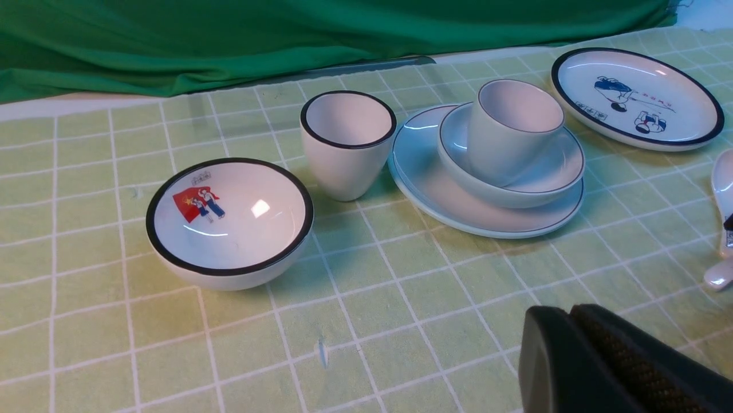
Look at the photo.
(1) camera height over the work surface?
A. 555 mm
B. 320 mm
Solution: B
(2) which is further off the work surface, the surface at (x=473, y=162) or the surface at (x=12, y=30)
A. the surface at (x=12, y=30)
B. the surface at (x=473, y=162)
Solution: A
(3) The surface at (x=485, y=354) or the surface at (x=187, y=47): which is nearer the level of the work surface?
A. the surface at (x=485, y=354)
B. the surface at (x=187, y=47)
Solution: A
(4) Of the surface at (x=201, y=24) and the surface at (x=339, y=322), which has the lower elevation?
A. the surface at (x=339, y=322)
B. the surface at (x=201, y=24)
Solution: A
